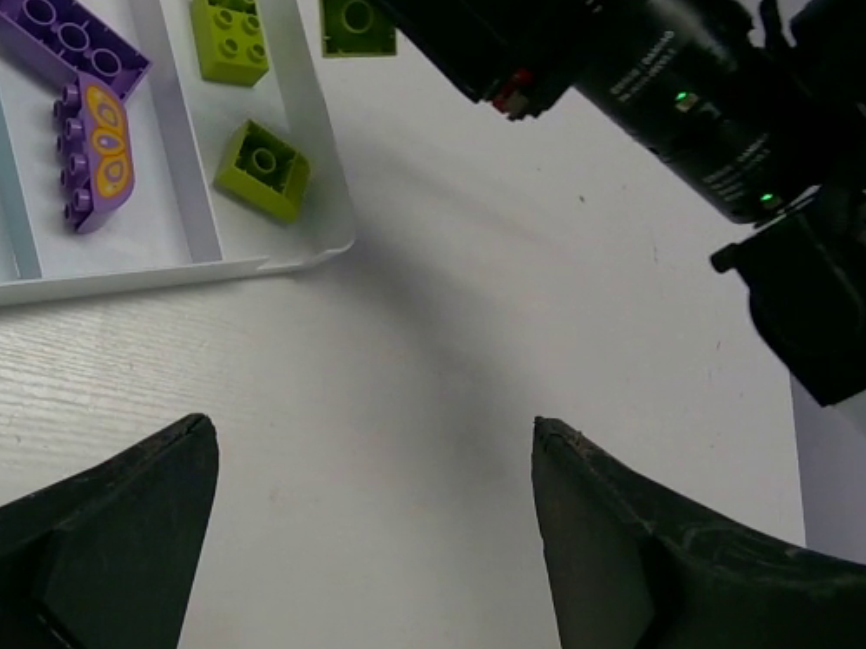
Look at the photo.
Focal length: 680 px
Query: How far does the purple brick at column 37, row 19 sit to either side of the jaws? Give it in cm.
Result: About 15.8 centimetres left, I think.
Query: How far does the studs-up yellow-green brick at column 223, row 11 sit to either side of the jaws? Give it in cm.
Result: About 8.8 centimetres left, I think.
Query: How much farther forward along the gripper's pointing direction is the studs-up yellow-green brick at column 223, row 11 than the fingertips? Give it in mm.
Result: 284 millimetres.
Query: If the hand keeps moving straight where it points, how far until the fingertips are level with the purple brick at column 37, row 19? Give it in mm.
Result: Estimated 227 millimetres.
